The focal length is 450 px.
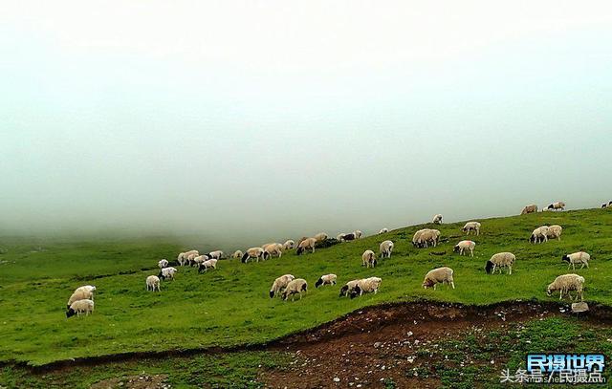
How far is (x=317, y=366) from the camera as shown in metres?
18.2

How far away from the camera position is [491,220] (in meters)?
50.6

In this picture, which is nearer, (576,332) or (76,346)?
(576,332)

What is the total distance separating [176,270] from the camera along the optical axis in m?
45.9

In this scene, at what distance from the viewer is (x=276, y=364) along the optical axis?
62.1ft

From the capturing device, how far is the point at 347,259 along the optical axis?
136 ft

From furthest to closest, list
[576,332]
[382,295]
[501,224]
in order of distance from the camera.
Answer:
[501,224], [382,295], [576,332]

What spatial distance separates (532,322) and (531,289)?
415cm

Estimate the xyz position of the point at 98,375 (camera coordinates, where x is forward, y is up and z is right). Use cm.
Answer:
(2002, -801, -918)

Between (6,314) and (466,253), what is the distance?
118ft

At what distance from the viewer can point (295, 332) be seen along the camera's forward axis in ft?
72.3

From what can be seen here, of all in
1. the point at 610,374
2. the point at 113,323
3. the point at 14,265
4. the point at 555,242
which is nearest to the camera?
the point at 610,374

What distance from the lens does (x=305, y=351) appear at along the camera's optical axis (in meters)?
20.3

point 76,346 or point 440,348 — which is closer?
point 440,348

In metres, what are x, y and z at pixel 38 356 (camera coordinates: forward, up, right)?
(23.12, -8.28, -13.69)

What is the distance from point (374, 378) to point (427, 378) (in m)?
1.87

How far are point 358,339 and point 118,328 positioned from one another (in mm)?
15871

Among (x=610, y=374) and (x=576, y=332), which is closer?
(x=610, y=374)

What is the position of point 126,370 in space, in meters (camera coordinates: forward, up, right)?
(20.33, -7.92, -8.08)

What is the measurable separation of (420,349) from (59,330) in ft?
74.1

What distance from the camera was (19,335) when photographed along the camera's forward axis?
27.8 meters

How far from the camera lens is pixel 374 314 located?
70.3ft

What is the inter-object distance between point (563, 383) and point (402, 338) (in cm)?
634
